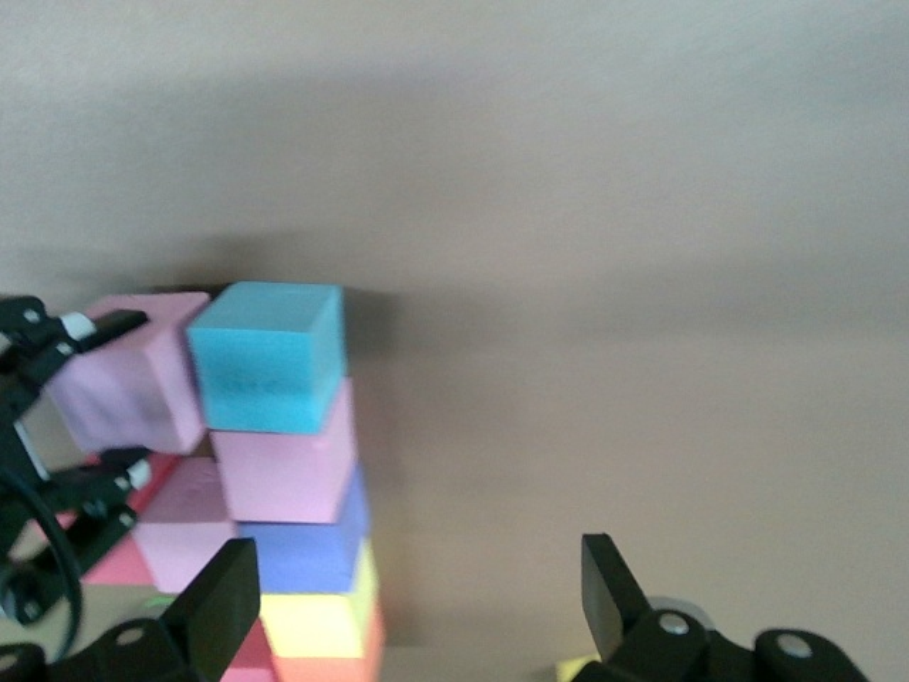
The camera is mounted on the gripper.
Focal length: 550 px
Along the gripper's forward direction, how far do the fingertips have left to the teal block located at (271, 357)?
Around 10.4 centimetres.
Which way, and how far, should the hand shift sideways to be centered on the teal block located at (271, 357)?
7.7 centimetres to the left.
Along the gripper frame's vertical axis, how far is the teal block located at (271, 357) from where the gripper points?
4.1 centimetres up.
